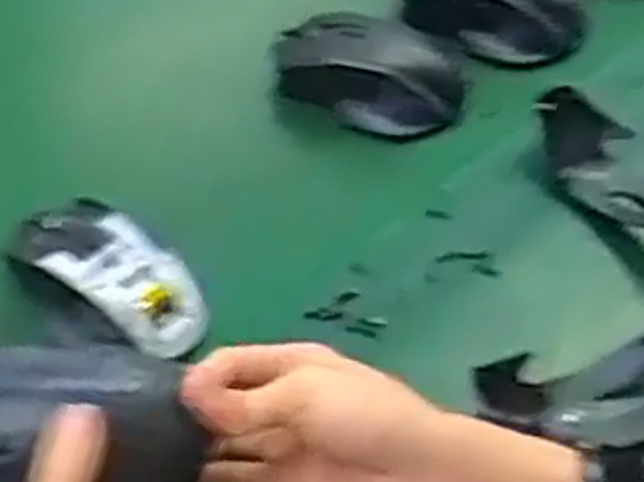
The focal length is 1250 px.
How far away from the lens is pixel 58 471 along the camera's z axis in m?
0.456

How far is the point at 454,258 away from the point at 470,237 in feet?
0.058

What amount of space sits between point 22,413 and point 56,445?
2.2cm

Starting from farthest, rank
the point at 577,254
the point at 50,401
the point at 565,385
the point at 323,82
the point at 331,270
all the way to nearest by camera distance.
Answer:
the point at 331,270 → the point at 323,82 → the point at 577,254 → the point at 565,385 → the point at 50,401

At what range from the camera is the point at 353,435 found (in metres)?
0.500

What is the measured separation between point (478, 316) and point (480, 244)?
4.8 centimetres

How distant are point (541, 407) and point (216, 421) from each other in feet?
0.556

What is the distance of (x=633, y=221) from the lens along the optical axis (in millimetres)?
680

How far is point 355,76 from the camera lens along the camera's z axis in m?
0.736

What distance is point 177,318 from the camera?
24.75 inches

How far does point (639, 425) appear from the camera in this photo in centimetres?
58.8

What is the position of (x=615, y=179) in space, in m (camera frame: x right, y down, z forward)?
(0.157, -0.033, 0.694)

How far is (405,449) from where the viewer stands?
0.497 m

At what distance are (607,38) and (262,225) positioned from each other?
0.277 meters

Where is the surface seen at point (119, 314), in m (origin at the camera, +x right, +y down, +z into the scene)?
(-0.101, 0.036, 0.615)

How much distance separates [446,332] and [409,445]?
0.486 ft

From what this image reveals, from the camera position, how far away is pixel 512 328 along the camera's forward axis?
638mm

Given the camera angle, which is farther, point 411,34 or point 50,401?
point 411,34

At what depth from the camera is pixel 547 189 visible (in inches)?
27.53

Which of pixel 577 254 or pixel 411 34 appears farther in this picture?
pixel 411 34

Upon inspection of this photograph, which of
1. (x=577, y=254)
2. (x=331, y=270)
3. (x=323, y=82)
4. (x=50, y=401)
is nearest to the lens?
(x=50, y=401)

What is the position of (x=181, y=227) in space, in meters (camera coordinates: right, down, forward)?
(-0.105, -0.010, 0.924)
